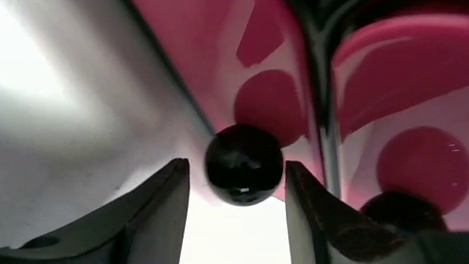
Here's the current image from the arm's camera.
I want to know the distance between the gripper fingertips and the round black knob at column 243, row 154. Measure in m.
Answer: 0.022 metres
